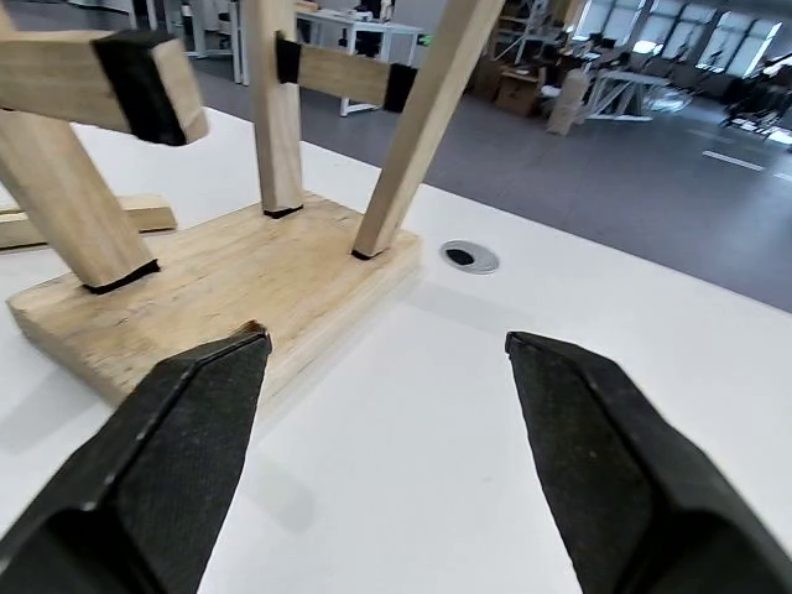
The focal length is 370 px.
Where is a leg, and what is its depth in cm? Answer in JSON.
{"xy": [468, 19], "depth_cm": 18.3}
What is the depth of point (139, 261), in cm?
22.8
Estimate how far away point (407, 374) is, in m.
0.24
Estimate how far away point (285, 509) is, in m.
0.17
